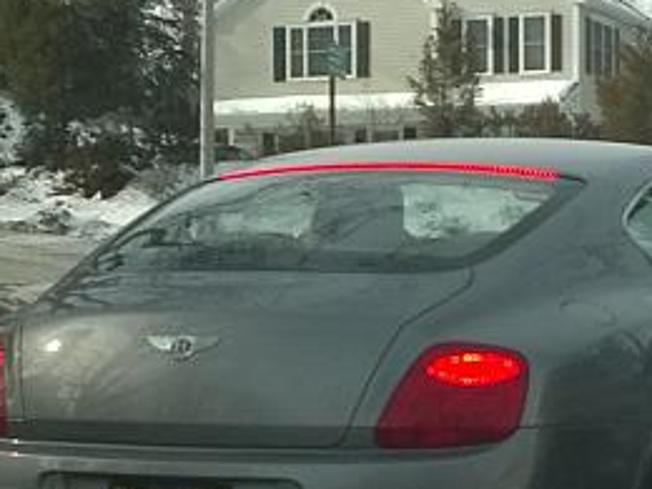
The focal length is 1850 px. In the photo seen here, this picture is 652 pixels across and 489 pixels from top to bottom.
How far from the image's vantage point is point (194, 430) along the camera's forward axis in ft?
14.3

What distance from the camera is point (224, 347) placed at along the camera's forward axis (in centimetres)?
440

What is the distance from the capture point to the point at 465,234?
489cm

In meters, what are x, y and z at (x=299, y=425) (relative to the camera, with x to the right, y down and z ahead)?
(-0.06, 0.42, 4.28)

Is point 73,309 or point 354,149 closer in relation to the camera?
point 73,309

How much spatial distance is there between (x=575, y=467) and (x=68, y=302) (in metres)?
1.40

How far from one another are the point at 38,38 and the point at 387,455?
30.5 m

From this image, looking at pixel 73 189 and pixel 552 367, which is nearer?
pixel 552 367

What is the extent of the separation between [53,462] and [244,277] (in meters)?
0.67

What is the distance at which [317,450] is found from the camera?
4.26 meters

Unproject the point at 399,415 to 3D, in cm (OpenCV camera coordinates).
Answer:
(17, 39, 424)

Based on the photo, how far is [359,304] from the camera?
4.45 metres

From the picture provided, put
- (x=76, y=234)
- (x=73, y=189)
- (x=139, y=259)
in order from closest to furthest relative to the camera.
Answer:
1. (x=139, y=259)
2. (x=76, y=234)
3. (x=73, y=189)

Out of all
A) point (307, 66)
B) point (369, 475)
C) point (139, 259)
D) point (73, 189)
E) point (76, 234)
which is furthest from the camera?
point (307, 66)

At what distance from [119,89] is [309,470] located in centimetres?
3075

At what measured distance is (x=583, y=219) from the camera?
5013 millimetres

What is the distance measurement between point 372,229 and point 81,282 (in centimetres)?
79

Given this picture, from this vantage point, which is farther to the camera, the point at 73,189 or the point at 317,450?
the point at 73,189

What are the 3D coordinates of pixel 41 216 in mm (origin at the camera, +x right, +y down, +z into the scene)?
(-4100, -393, 26916)

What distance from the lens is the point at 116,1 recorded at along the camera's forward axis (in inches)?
1372

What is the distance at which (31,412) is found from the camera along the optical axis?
15.0ft

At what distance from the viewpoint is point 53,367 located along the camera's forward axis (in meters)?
4.58

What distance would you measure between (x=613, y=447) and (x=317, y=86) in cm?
4556
